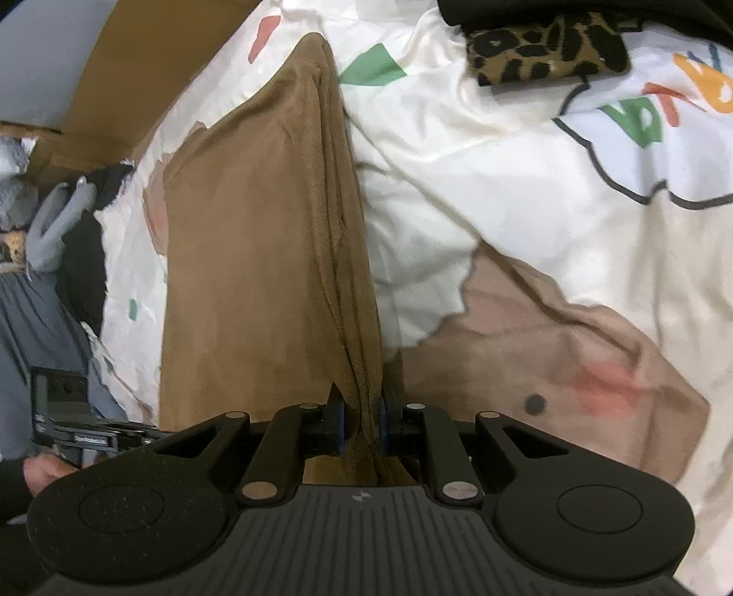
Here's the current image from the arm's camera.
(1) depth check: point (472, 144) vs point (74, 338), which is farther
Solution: point (74, 338)
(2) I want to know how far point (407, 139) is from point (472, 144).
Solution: 3.9 cm
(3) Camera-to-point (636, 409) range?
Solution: 11.4 cm
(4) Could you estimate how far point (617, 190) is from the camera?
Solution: 11.8 cm
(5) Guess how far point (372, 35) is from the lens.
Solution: 19.2 cm
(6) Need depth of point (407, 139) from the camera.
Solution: 18.0 cm
